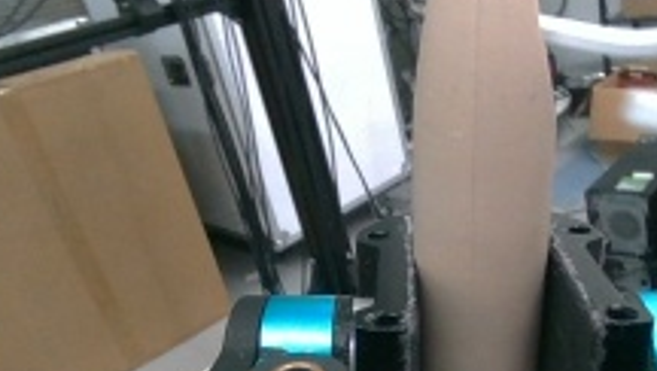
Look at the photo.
Q: Check whether the spot at pixel (238,183) lies at a greater depth than the spot at pixel (16,62).
A: yes
Q: Could you estimate how far the spot at pixel (628,226) is from the camera? Give it in feet.
A: around 5.2ft
Q: Does the spot at pixel (25,174) lie farther from the camera than the spot at pixel (302,183)?
A: yes
Q: How far would I have to move to get from the spot at pixel (16,62) to the spot at pixel (628,226) in a straight line? Give it in feet.
A: around 4.5ft
Q: Do you think the spot at pixel (643,4) or the spot at pixel (147,138) is closer to the camera?
A: the spot at pixel (147,138)
Q: Find the real distance, not the image one, between the spot at pixel (25,174) and the spot at pixel (147,138). Give it in feet.
A: around 1.1ft
